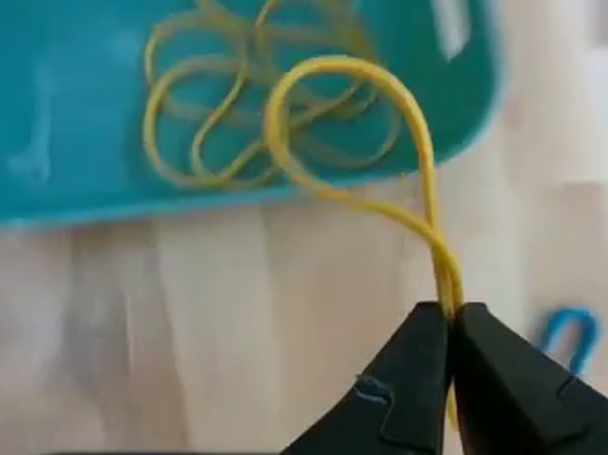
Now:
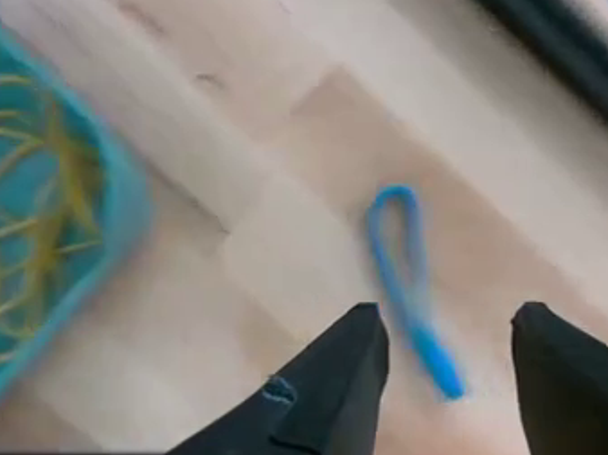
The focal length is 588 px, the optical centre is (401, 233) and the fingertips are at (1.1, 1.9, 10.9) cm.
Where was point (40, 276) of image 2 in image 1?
[260, 148]
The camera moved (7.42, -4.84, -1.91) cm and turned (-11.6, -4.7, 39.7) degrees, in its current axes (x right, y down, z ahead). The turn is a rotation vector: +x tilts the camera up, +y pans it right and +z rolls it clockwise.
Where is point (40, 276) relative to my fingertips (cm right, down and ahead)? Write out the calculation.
In image 1: (260, 148)
Lens distortion: small
Without the rotation = (260, 148) rotated by (11.6, 4.7, -39.7) degrees = (241, 131)
Parallax in x = 241 - 40 = 201 px
Pixels from centre = 241 - 401 = -160 px
Depth = (focal length * move right - pixels from centre * move ahead) / parallax = (588 * 7.42 - (-160) * (-1.91)) / 201 = (4362.96 - 305.6) / 201 = 4057.36 / 201 = 20.2 cm
Right of the camera: about -12.6 cm
Down from the camera: about 1.5 cm
Offset = (right, down, depth) - fingertips = (-12.6, 1.5, 20.2) - (1.1, 1.9, 10.9) = (-13.7, -0.4, 9.3) cm
If I closed now, would that point be between the fingertips? no
